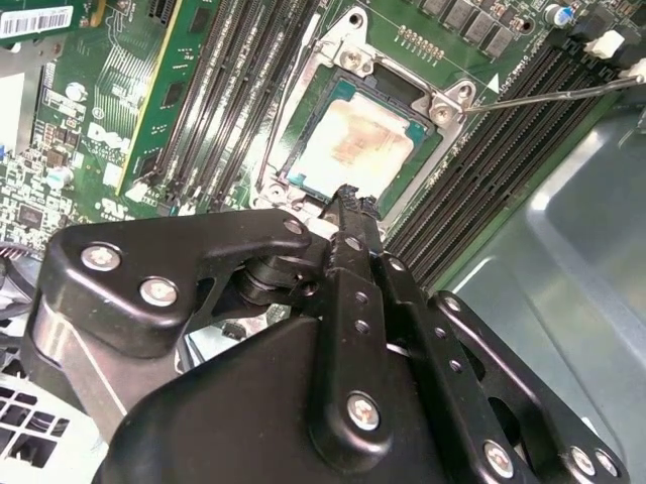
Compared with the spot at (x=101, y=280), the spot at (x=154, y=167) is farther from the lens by 118 millimeters.
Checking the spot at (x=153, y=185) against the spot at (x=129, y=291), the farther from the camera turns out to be the spot at (x=153, y=185).
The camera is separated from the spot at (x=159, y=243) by 80 millimeters.
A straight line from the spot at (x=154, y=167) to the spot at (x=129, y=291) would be 132 millimeters long.
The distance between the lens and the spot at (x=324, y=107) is 173 millimeters.
